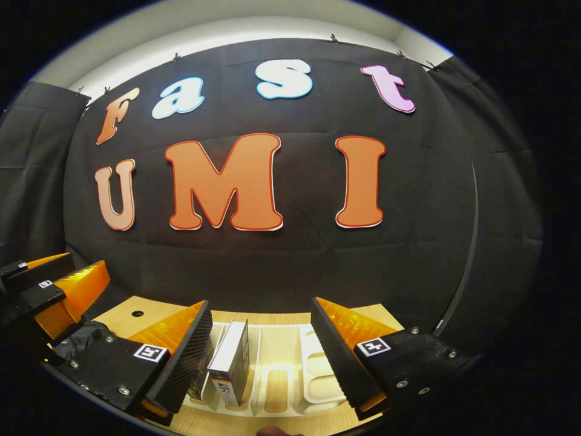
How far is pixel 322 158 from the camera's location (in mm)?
500

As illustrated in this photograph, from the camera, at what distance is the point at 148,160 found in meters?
0.483

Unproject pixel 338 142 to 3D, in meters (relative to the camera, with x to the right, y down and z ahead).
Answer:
(0.141, -0.237, 0.494)

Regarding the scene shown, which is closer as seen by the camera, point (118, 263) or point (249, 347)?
point (249, 347)

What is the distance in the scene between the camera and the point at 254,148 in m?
0.478

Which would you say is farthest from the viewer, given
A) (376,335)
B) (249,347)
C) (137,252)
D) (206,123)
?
(137,252)

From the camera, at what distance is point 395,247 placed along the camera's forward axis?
22.48 inches

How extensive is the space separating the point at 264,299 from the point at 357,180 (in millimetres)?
522

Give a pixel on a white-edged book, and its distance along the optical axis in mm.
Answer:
(231, 363), 186 mm

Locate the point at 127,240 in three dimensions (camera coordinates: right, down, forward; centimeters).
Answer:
(-62.0, 9.5, 54.6)

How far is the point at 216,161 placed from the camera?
48.9cm

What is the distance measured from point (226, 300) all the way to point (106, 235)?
60.5 cm

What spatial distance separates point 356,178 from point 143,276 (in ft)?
2.858

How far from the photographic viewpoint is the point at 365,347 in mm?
69

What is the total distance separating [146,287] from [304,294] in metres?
0.645

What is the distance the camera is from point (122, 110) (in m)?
0.447

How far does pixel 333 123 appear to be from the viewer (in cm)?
48.8

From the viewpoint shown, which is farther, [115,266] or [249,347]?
[115,266]
